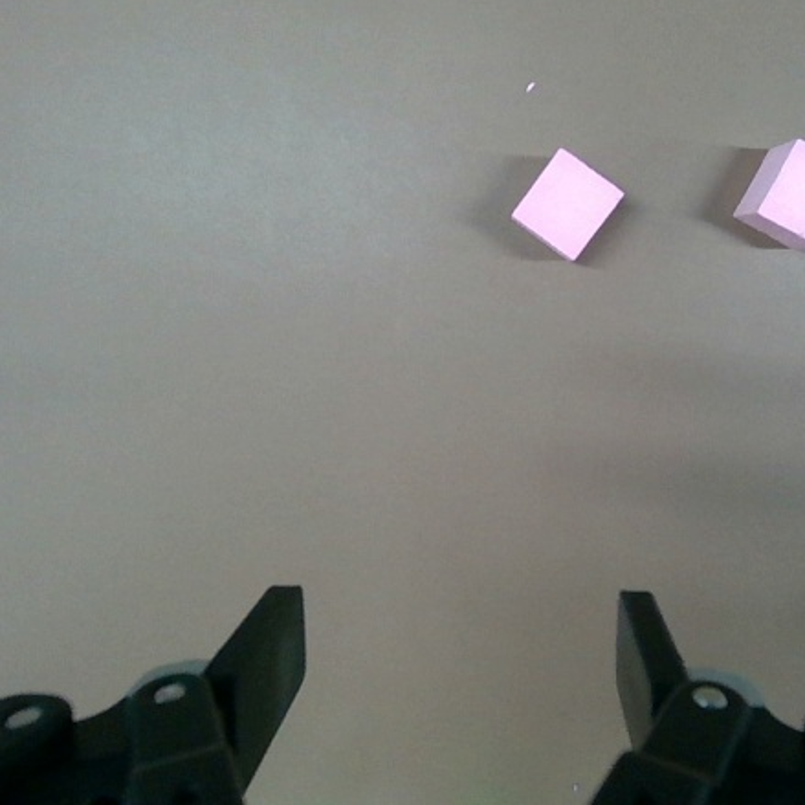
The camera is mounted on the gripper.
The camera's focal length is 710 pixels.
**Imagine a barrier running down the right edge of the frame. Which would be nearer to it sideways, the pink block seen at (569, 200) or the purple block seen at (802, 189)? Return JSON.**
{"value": "the purple block"}

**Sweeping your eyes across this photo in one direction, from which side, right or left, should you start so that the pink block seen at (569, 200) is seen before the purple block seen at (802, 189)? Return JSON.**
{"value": "left"}

